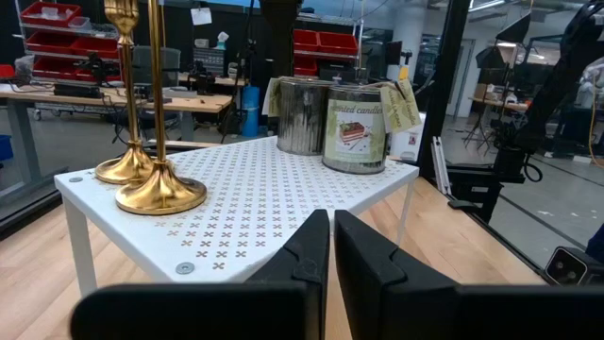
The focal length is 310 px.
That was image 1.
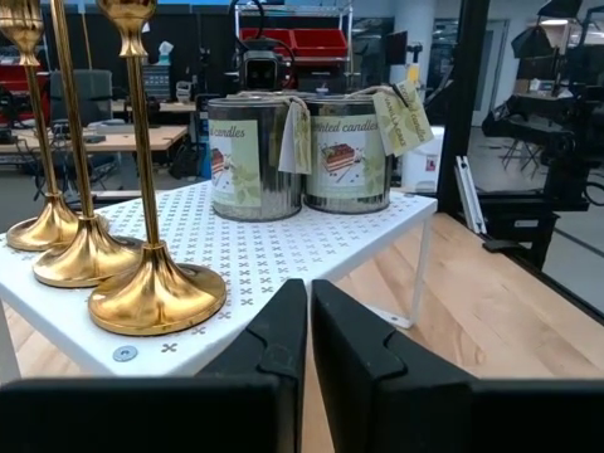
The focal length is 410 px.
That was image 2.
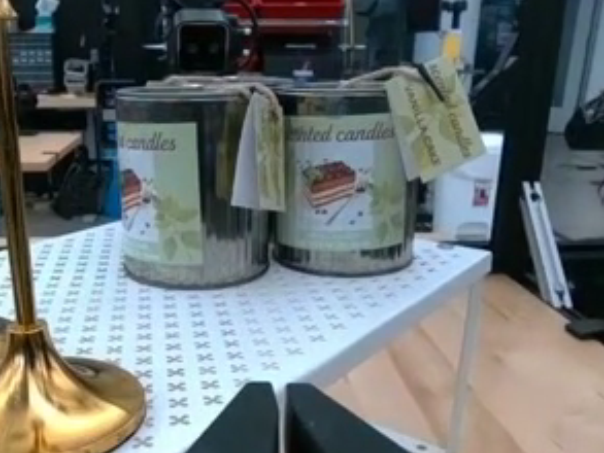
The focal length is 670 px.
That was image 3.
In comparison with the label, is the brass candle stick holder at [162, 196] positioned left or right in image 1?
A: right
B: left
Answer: B
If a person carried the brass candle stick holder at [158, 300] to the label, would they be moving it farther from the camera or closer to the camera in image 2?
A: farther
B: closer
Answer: A
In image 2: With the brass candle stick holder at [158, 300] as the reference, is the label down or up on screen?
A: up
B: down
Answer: A
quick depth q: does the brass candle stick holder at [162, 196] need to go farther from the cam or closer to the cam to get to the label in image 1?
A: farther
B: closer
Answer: A
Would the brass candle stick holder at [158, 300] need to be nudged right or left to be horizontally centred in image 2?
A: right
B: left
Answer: A
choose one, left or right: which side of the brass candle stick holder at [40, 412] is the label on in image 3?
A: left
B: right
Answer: B
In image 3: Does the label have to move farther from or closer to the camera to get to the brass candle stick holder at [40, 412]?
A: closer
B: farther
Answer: A
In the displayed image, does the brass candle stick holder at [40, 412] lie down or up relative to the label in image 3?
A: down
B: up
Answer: A
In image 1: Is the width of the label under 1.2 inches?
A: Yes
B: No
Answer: B
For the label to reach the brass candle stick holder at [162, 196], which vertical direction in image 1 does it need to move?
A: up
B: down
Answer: B
